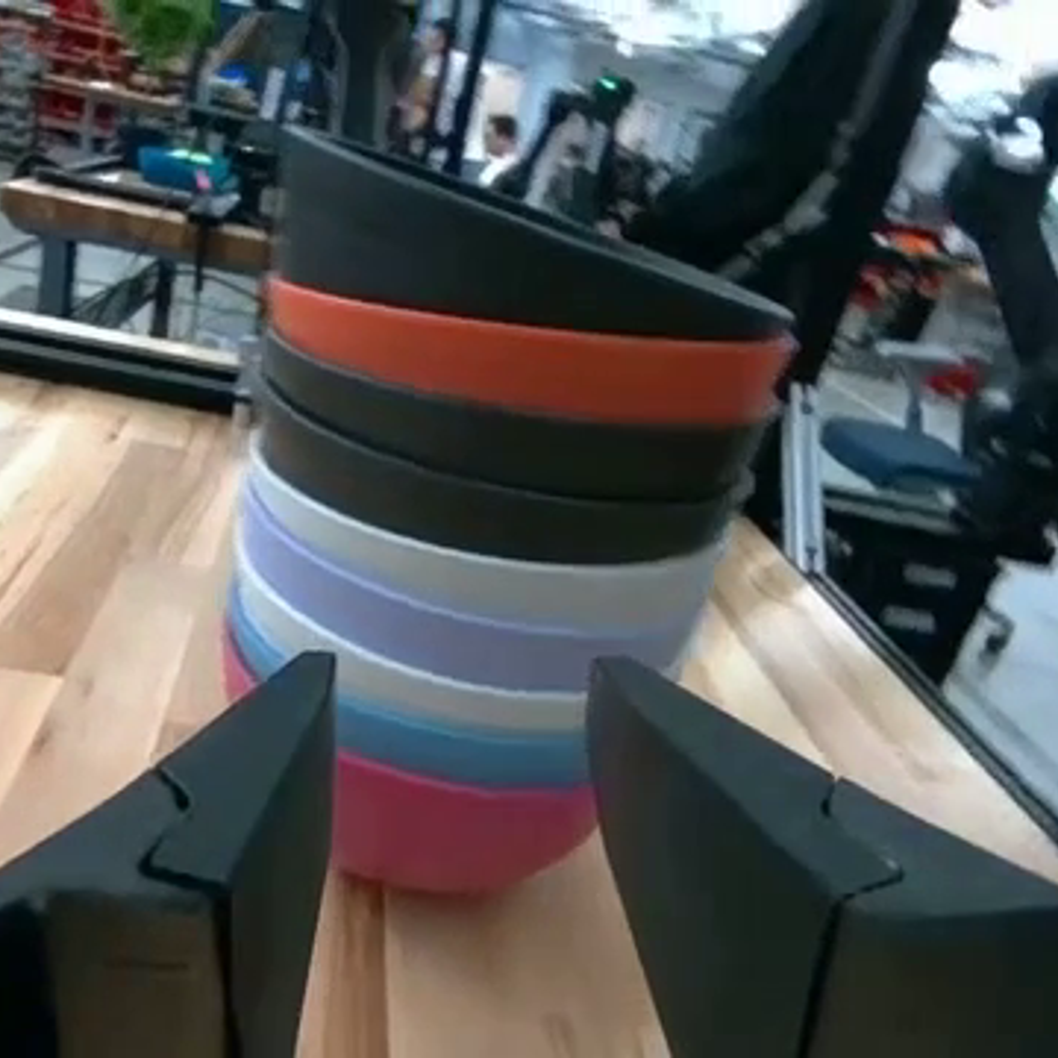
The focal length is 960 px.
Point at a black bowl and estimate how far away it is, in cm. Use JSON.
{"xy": [598, 459], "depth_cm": 22.1}
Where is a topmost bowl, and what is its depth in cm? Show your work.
Pixel: (407, 239)
Edges: (286, 202), (733, 340)
Size in the image = sqrt((733 - 286)^2 + (340 - 202)^2) = 468 px
Physical size: about 11.3 cm
Depth = focal length * physical size / size in the image = 960 * 11.3 / 468 = 23.2 cm
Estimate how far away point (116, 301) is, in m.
2.209
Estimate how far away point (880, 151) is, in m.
0.694
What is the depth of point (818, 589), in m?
0.679
